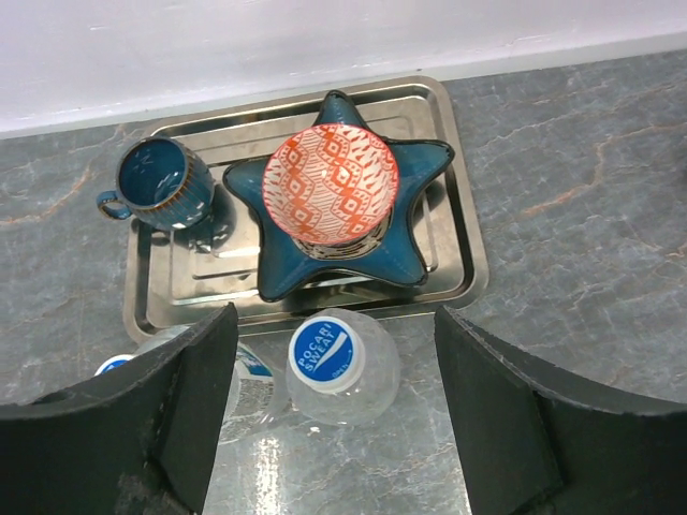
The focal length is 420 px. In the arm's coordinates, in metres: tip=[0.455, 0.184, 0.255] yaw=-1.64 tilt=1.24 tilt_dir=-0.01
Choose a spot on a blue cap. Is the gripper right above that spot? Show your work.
Blue cap: at (325, 349)
Where the gripper would land: (346, 331)
Gap right in the image ≈ -0.008 m
Gap up in the image ≈ -0.007 m
Image right, in the arm's axes = (cos(yaw), sin(yaw)) = (cos(-1.64), sin(-1.64)) = (-0.069, -0.998)
Image up, in the arm's axes = (-sin(yaw), cos(yaw)) = (0.998, -0.069)
Move = gap right × image right + gap up × image up = -0.008 × (-0.069, -0.998) + (-0.007) × (0.998, -0.069) = (-0.006, 0.008) m
New position = tip + move = (0.455, 0.184) + (-0.006, 0.008) = (0.449, 0.192) m
Length of the move = √((-0.006)² + 0.008²) = 0.010 m
Lined up (within 0.02 m)? 0.010 < 0.02, so yes
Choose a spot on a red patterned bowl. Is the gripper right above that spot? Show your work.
Red patterned bowl: at (330, 182)
Where the gripper would land: (346, 331)
Gap right in the image ≈ -0.039 m
Gap up in the image ≈ 0.184 m
Image right, in the arm's axes = (cos(yaw), sin(yaw)) = (cos(-1.64), sin(-1.64)) = (-0.069, -0.998)
Image up, in the arm's axes = (-sin(yaw), cos(yaw)) = (0.998, -0.069)
Move = gap right × image right + gap up × image up = -0.039 × (-0.069, -0.998) + 0.184 × (0.998, -0.069) = (0.186, 0.026) m
New position = tip + move = (0.455, 0.184) + (0.186, 0.026) = (0.641, 0.210) m
Length of the move = √(0.186² + 0.026²) = 0.188 m
Lined up (within 0.02 m)? 0.188 ≥ 0.02, so no
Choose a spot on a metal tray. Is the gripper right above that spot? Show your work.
Metal tray: at (185, 274)
Where the gripper would land: (346, 331)
Gap right in the image ≈ -0.191 m
Gap up in the image ≈ 0.106 m
Image right, in the arm's axes = (cos(yaw), sin(yaw)) = (cos(-1.64), sin(-1.64)) = (-0.069, -0.998)
Image up, in the arm's axes = (-sin(yaw), cos(yaw)) = (0.998, -0.069)
Move = gap right × image right + gap up × image up = -0.191 × (-0.069, -0.998) + 0.106 × (0.998, -0.069) = (0.119, 0.183) m
New position = tip + move = (0.455, 0.184) + (0.119, 0.183) = (0.574, 0.367) m
Length of the move = √(0.119² + 0.183²) = 0.218 m
Lined up (within 0.02 m)? 0.218 ≥ 0.02, so no
